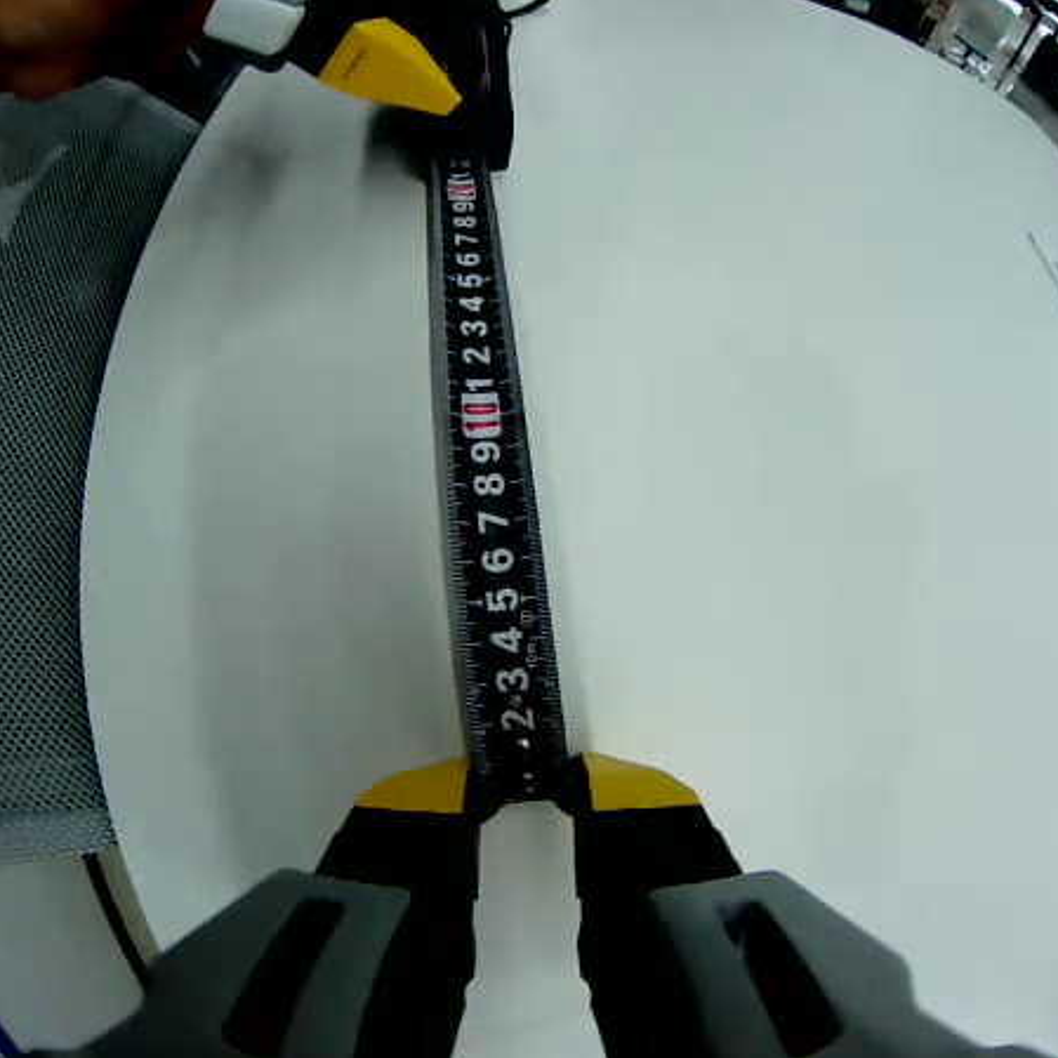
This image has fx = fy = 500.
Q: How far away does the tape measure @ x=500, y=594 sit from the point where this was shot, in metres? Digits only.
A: 0.119
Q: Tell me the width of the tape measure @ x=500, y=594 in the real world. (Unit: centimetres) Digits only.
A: 2.3
